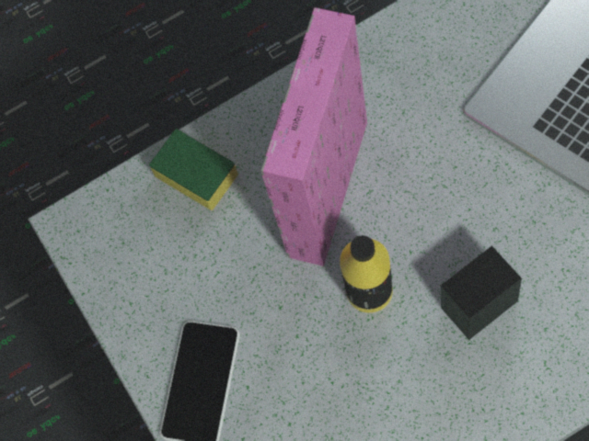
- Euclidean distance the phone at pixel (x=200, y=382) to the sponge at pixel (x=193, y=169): 0.29 m
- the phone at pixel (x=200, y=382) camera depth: 1.76 m
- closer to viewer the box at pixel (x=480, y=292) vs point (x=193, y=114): the box at pixel (x=480, y=292)
